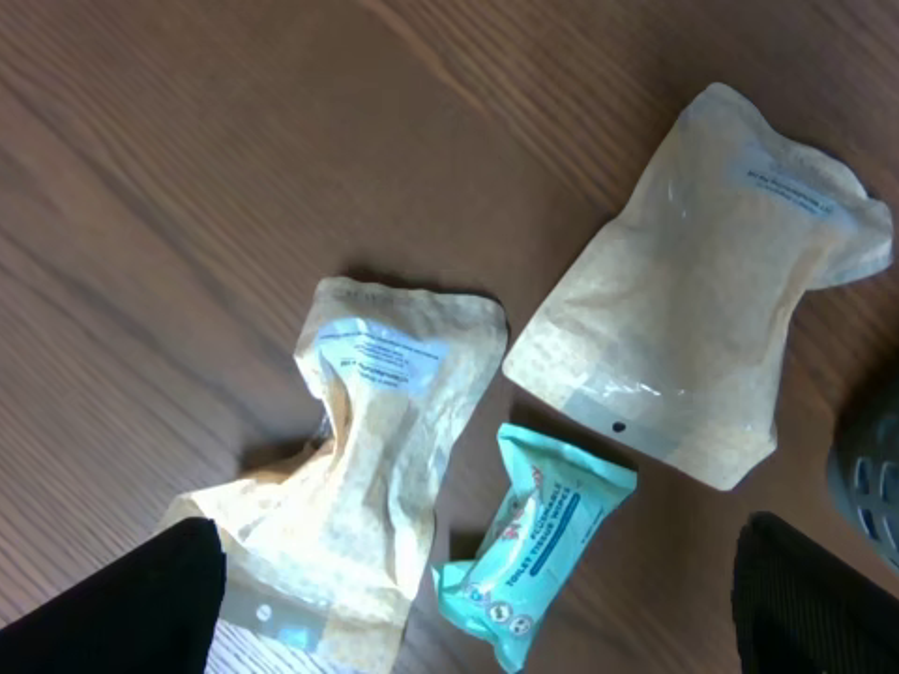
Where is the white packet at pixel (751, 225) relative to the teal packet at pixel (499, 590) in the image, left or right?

right

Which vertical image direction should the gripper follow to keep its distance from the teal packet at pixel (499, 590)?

up

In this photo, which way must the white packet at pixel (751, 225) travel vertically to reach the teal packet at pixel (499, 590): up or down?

down

